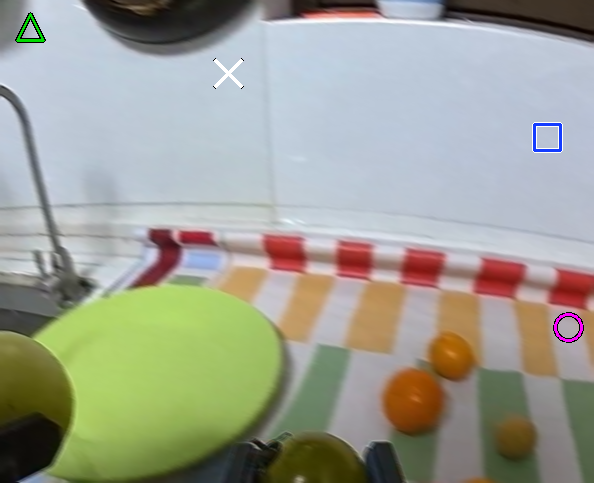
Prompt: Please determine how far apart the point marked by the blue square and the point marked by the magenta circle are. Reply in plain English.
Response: Looks like 170 millimeters.

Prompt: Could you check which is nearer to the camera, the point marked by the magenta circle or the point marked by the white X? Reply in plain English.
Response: Looks like the point marked by the magenta circle.

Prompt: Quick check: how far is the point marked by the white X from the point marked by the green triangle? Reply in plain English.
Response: They're about 273 millimeters apart.

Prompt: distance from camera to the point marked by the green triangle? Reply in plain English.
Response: Roughly 446 millimeters.

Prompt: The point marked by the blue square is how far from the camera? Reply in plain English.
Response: It's 358 millimeters away.

